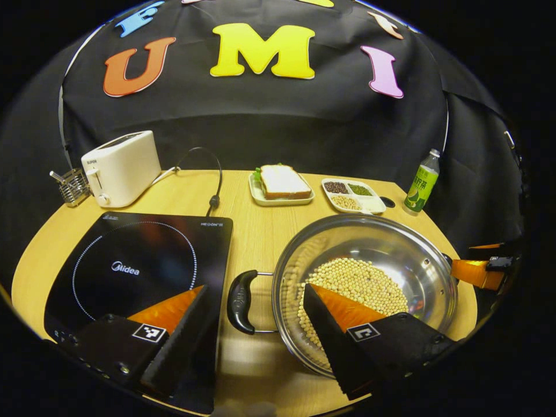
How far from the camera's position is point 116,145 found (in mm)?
273

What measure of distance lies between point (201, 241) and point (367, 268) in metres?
0.247

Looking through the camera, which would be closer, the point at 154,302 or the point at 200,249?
the point at 154,302

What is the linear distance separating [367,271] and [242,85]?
0.635 meters

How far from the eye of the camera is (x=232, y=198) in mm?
405

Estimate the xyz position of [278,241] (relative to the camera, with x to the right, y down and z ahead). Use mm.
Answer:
(1, 62, 303)

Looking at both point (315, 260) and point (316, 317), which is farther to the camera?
point (315, 260)

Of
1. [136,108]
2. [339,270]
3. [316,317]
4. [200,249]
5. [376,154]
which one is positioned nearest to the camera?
[316,317]

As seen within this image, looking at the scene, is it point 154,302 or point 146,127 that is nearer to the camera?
point 154,302

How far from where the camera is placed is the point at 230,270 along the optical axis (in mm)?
240

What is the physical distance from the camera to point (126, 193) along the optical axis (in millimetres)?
317

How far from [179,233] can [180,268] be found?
0.066 meters

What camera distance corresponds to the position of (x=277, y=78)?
1.493ft

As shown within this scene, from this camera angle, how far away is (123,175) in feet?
0.961

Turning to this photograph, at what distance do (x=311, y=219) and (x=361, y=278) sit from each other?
0.168 meters

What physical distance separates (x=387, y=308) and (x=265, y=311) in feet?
0.553

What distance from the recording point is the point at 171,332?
2.58 inches

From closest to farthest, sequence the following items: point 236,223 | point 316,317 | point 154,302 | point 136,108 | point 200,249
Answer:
point 316,317
point 154,302
point 200,249
point 236,223
point 136,108

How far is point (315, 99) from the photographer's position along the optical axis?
50.5cm

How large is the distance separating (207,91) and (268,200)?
1.491 ft

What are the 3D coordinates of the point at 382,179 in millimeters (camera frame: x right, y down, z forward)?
(453, -143, 699)

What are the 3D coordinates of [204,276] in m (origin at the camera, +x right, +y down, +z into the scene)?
(-0.080, 0.087, 0.182)

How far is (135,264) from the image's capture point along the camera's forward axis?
6.67 inches
